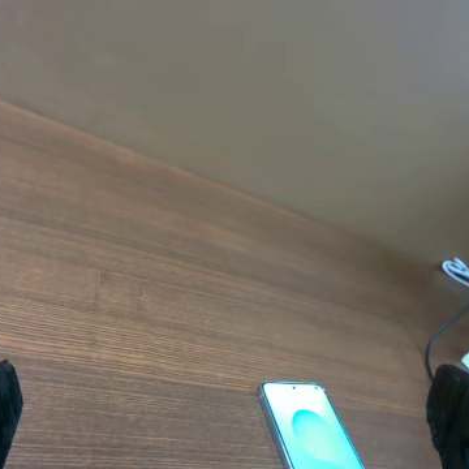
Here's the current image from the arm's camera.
**Question:** The phone within 200 mm of the fingers' ends? Answer yes or no.
**Answer:** No

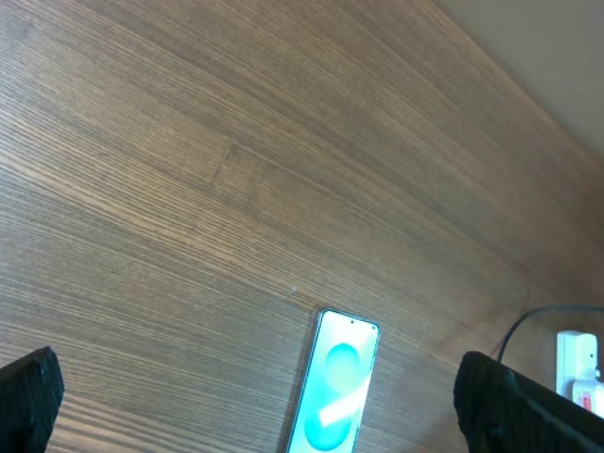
**Question:** The phone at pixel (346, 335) within 700 mm of the fingers' ends? Answer yes or no.
**Answer:** Yes

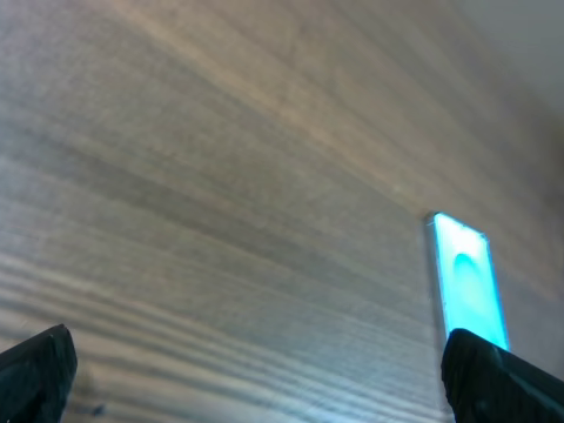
**Question:** The phone within 100 mm of the fingers' ends? Answer yes or no.
**Answer:** No

